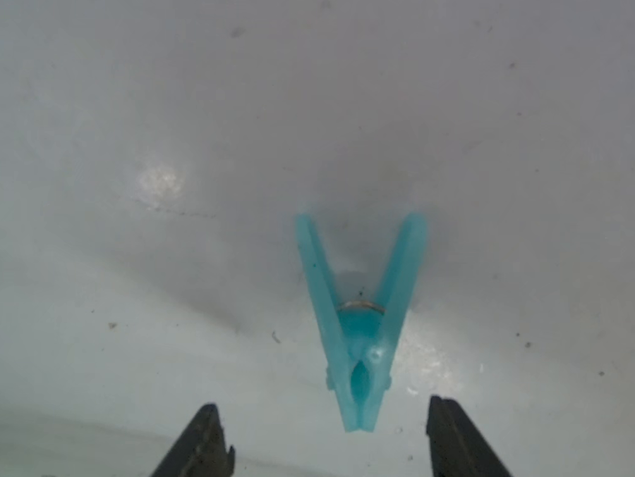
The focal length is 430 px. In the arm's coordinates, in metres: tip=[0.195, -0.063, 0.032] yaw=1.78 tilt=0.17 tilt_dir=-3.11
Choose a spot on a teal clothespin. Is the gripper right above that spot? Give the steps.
Teal clothespin: pixel (357, 324)
Spot straight below the gripper: (309, 346)
Gap right in the picture ≈ 0.013 m
Gap up in the picture ≈ 0.009 m
Picture right, in the arm's axes = (cos(yaw), sin(yaw)) = (cos(1.78), sin(1.78)) = (-0.208, 0.978)
Picture up, in the arm's axes = (-sin(yaw), cos(yaw)) = (-0.978, -0.208)
Move = gap right * picture right + gap up * picture up = 0.013 * (-0.208, 0.978) + 0.009 * (-0.978, -0.208) = (-0.012, 0.011) m
Goal = tip + move = (0.195, -0.063) + (-0.012, 0.011) = (0.183, -0.052) m
Distance to move = sqrt((-0.012)^2 + 0.011^2) = 0.016 m
Lined up (within 0.02 m)? 0.016 < 0.02, so yes
